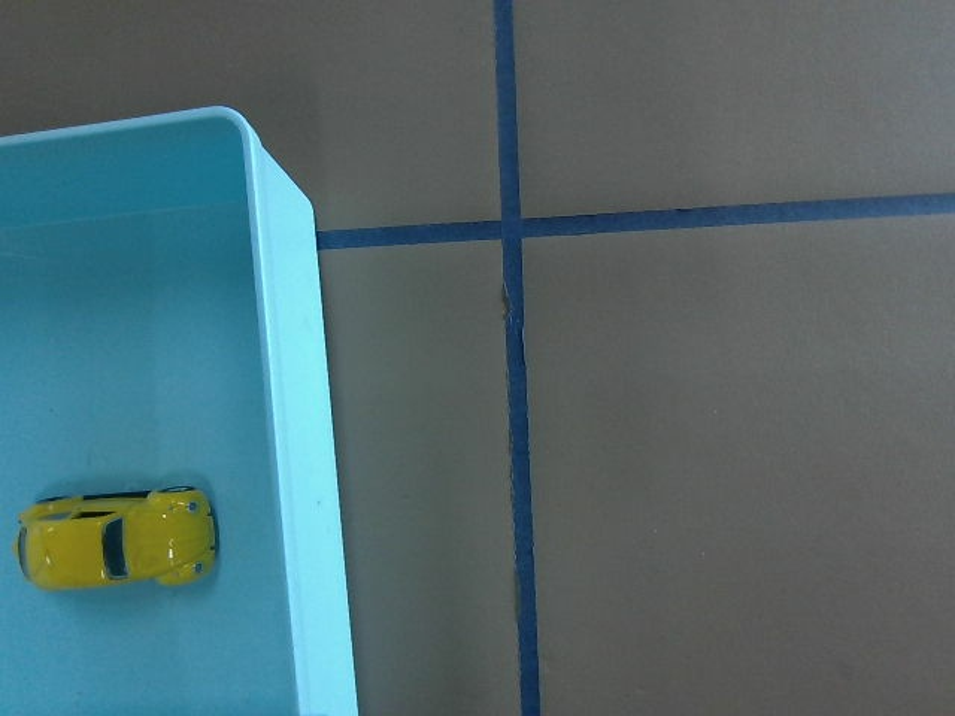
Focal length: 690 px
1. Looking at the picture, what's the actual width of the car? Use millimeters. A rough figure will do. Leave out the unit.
49
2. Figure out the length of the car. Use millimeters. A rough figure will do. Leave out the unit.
98
